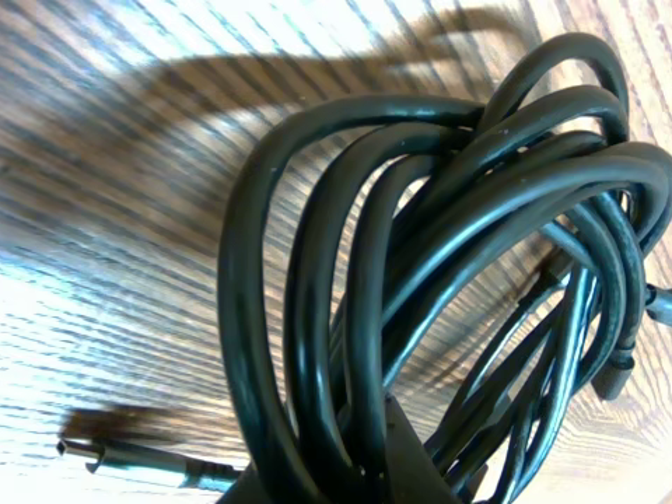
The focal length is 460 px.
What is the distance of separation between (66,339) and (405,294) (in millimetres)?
69

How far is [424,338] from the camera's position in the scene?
0.149m

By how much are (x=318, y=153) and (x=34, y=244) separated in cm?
5.4

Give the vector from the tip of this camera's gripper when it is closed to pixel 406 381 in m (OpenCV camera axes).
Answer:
(0.022, 0.011, 0.063)

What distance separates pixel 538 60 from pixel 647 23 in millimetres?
64

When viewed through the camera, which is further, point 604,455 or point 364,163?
point 604,455

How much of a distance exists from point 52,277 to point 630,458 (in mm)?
508

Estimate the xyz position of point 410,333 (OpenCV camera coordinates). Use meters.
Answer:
(0.012, 0.013, 0.070)

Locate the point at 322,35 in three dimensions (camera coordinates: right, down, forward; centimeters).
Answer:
(-0.2, -3.9, 8.2)

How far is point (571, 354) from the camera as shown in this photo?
11.9 cm

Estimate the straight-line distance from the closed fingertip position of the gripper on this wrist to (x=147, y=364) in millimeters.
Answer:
47

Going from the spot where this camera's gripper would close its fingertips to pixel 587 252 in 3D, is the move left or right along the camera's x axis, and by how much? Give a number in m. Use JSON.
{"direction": "right", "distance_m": 0.056}

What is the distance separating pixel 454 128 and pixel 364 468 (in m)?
0.056

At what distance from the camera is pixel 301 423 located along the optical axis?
0.200 ft

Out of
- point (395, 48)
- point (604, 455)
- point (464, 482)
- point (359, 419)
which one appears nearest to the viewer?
point (359, 419)

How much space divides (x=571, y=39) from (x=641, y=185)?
0.032 m

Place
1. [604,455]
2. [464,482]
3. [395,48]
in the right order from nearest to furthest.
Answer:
[395,48], [464,482], [604,455]

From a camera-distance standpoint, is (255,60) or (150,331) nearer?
(255,60)

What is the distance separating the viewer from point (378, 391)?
63mm

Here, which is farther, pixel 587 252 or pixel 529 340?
pixel 529 340

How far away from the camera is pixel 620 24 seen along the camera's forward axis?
4.44 inches

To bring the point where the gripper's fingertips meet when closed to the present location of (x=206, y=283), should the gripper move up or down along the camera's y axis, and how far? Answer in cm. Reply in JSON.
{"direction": "up", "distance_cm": 2.7}

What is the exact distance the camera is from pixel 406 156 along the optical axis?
0.072m

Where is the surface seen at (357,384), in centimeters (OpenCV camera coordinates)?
(0.3, 1.8, 6.3)

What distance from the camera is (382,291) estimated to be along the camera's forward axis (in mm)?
67

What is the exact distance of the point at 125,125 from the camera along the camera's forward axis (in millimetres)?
76

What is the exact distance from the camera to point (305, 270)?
0.199 feet
